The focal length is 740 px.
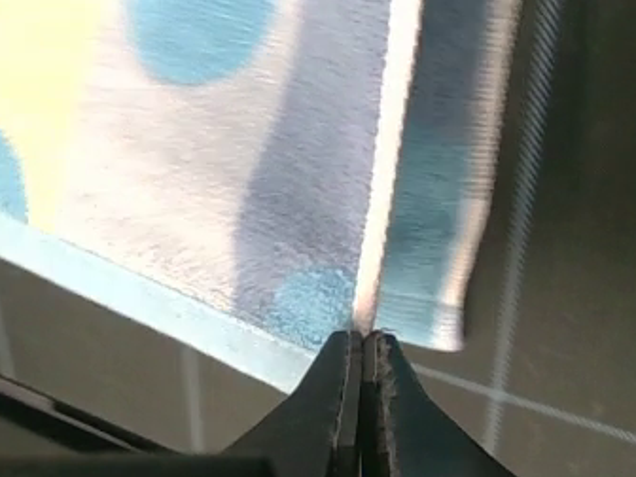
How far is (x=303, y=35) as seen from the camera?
0.171 meters

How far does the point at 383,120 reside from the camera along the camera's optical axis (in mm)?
166

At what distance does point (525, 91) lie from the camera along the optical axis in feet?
0.534

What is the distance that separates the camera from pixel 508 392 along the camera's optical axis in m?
0.193

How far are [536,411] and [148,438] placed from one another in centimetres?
16.1

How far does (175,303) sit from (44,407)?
14.6 cm

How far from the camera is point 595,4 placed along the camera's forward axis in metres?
0.149

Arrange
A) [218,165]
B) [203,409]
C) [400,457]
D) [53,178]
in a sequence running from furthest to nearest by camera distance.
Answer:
[203,409] → [53,178] → [218,165] → [400,457]

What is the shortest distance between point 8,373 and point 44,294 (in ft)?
0.199

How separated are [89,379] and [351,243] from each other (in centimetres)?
16.2

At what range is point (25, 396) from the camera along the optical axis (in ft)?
1.077

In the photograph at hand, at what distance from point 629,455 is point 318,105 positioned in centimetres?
11.7

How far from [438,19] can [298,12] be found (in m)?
0.032

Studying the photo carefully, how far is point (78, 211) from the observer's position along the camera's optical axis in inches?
8.68

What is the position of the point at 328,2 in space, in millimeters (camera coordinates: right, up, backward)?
(3, 52, -166)

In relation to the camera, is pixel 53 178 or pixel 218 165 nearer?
pixel 218 165

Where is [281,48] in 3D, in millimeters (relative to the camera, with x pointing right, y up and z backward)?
(-8, 44, -176)

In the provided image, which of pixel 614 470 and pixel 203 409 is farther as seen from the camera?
pixel 203 409

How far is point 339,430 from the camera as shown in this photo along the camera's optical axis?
94 mm

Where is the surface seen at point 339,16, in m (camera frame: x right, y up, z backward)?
(0.005, 0.049, -0.166)

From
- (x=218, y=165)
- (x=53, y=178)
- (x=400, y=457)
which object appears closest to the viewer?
(x=400, y=457)

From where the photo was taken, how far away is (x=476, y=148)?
0.568 ft

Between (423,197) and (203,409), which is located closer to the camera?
(423,197)
